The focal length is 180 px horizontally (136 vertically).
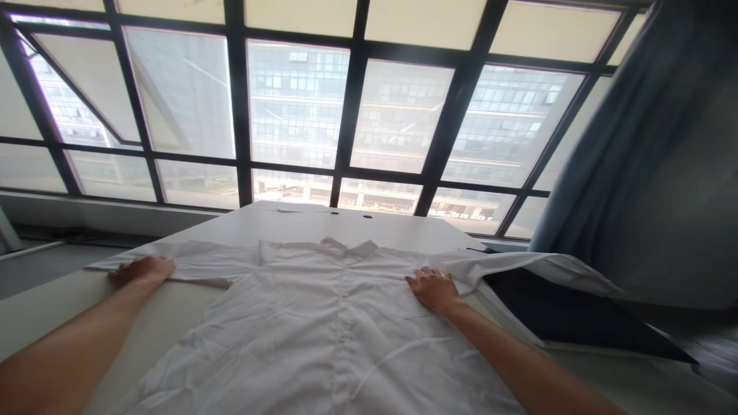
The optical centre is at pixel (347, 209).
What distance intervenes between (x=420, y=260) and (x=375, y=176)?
3.635ft

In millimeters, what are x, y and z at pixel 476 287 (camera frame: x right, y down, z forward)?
(340, 274, 487)

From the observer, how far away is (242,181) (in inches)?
66.23

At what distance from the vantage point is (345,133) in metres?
1.449

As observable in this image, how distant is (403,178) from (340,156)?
578 mm

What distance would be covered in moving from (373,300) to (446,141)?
163.0 cm

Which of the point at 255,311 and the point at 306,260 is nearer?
the point at 255,311

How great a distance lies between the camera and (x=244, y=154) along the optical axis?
151.4cm

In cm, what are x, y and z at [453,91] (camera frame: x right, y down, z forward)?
(80.4, -118.6, 139.3)

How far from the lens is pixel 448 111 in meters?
1.412

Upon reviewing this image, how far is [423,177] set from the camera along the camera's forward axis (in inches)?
61.27

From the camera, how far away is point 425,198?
167.8cm

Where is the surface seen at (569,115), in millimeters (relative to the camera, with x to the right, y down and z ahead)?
(1800, -1008, 1500)

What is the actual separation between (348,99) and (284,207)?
3.890ft

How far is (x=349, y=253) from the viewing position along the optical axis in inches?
23.33

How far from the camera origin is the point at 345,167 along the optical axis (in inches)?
59.87

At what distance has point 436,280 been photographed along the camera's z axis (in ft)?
1.373

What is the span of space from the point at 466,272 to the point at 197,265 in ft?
2.348

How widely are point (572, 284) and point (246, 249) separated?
34.19 inches
